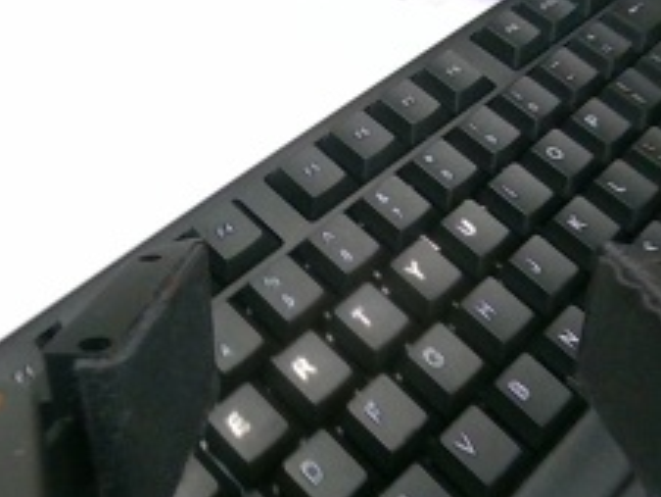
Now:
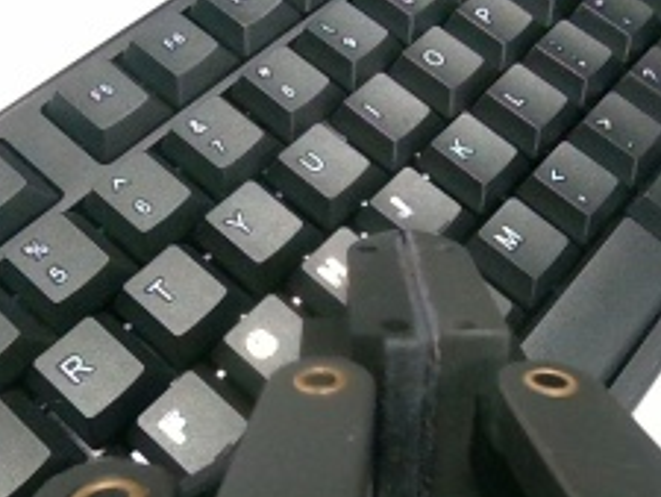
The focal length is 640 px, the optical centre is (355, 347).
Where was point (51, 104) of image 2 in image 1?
[273, 175]
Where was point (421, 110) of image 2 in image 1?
[546, 193]
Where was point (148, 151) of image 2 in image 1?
[346, 213]
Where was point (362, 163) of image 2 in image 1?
[503, 230]
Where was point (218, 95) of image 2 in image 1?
[394, 174]
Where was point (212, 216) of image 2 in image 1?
[395, 264]
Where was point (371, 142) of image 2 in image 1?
[509, 215]
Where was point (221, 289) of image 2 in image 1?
[404, 317]
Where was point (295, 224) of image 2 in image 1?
[456, 274]
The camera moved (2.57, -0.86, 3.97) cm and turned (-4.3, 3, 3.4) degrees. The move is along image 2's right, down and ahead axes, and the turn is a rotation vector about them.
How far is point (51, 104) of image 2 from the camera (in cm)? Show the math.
In image 1: (273, 175)
Lens distortion: small
Without the rotation = (273, 175) rotated by (4.3, -3, -3.4) degrees = (224, 127)
Shift in x = 224 − 51 = 173 px
Pixels from centre = 224 − 355 = -131 px
Depth = (focal length × move right − pixels from centre × move ahead) ÷ shift = (640 × 2.57 − (-131) × 3.97) ÷ 173 = (1644.8 − (-520.07)) ÷ 173 = 2164.87 ÷ 173 = 12.5 cm
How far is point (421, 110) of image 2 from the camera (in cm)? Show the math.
In image 1: (546, 193)
Lens distortion: small
Without the rotation = (546, 193) rotated by (4.3, -3, -3.4) degrees = (503, 133)
Shift in x = 503 − 421 = 82 px
Pixels from centre = 503 − 355 = 148 px
Depth = (focal length × move right − pixels from centre × move ahead) ÷ shift = (640 × 2.57 − 148 × 3.97) ÷ 82 = (1644.8 − 587.56) ÷ 82 = 1057.24 ÷ 82 = 12.9 cm
